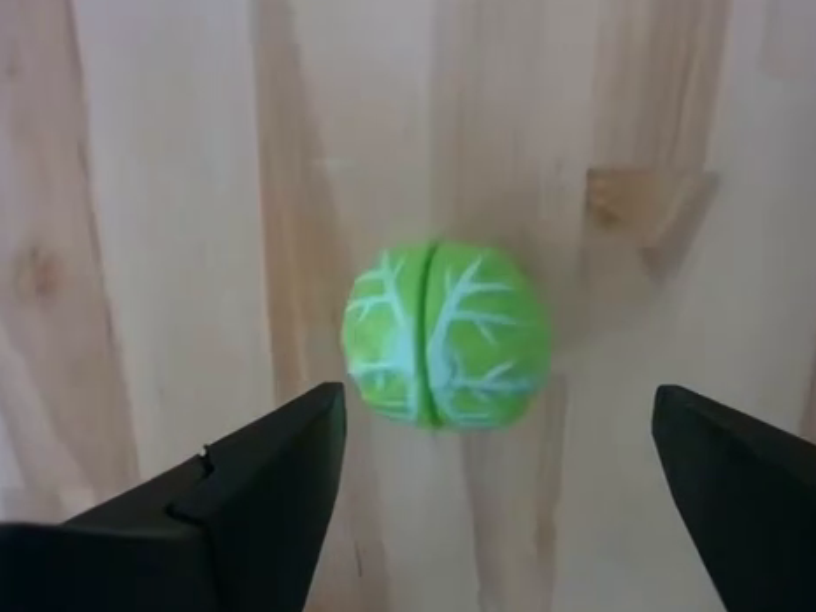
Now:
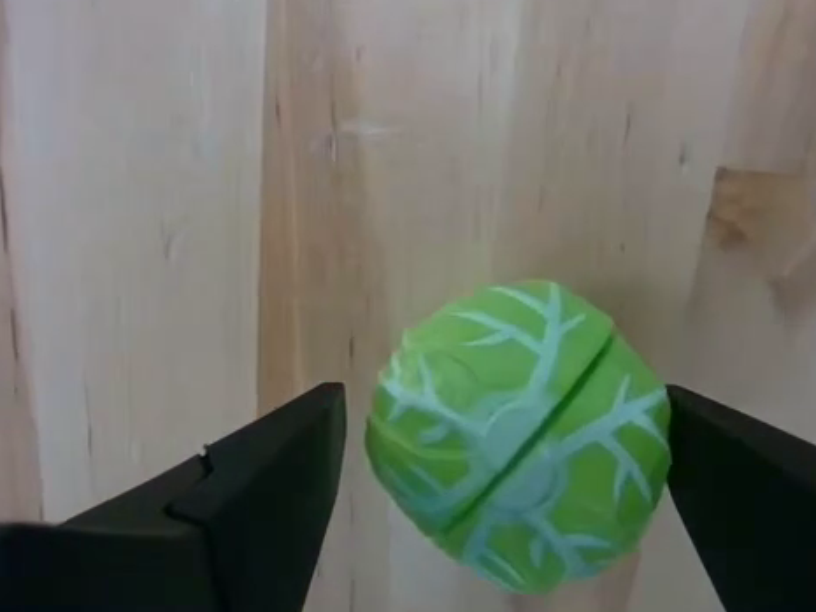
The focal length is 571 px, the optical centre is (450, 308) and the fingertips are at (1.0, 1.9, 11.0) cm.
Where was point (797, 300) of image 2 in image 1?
[662, 263]
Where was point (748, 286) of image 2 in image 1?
[623, 255]
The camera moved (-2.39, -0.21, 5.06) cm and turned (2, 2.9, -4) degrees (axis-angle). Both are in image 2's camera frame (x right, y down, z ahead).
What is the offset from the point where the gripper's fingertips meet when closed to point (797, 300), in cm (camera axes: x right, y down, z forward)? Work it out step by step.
In image 1: (662, 263)
Lens distortion: small
Corrected for the turn = (662, 263) rotated by (-2, -2.9, 4) degrees = (631, 297)
Shift in x = 631 − 797 = -166 px
Pixels from centre = 631 − 450 = 181 px
Depth = (focal length × move right − pixels from centre × move ahead) / shift = (571 × (-2.39) − 181 × 5.06) / (-166) = (-1364.69 − 915.86) / (-166) = -2280.55 / (-166) = 13.7 cm
Right of the camera = (x − centre x) × depth / focal length = (797 − 450) × 13.7 / 571 = 8.3 cm
Down from the camera = (y − centre y) × depth / focal length = (300 − 308) × 13.7 / 571 = -0.2 cm
From the fingertips = (right, down, depth) − fingertips = (8.3, -0.2, 13.7) − (1.0, 1.9, 11.0) = (7.3, -2.1, 2.7) cm
Would the fingertips close on that exact spot? no
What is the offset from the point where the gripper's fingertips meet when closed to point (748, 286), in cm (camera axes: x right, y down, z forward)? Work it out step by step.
In image 1: (623, 255)
Lens distortion: small
Corrected for the turn = (623, 255) rotated by (-2, -2.9, 4) degrees = (594, 287)
Shift in x = 594 − 748 = -154 px
Pixels from centre = 594 − 450 = 144 px
Depth = (focal length × move right − pixels from centre × move ahead) / shift = (571 × (-2.39) − 144 × 5.06) / (-154) = (-1364.69 − 728.64) / (-154) = -2093.33 / (-154) = 13.6 cm
Right of the camera = (x − centre x) × depth / focal length = (748 − 450) × 13.6 / 571 = 7.1 cm
Down from the camera = (y − centre y) × depth / focal length = (286 − 308) × 13.6 / 571 = -0.5 cm
From the fingertips = (right, down, depth) − fingertips = (7.1, -0.5, 13.6) − (1.0, 1.9, 11.0) = (6.1, -2.4, 2.6) cm
Would the fingertips close on that exact spot? no
